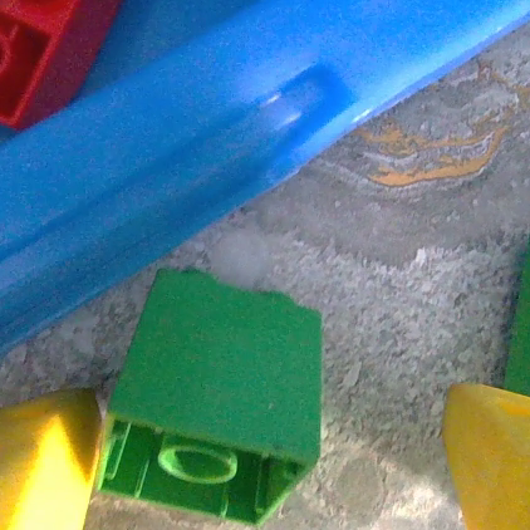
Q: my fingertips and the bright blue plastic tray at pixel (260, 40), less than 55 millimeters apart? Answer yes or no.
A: No
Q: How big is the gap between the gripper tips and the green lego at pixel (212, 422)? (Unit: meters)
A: 0.024 meters
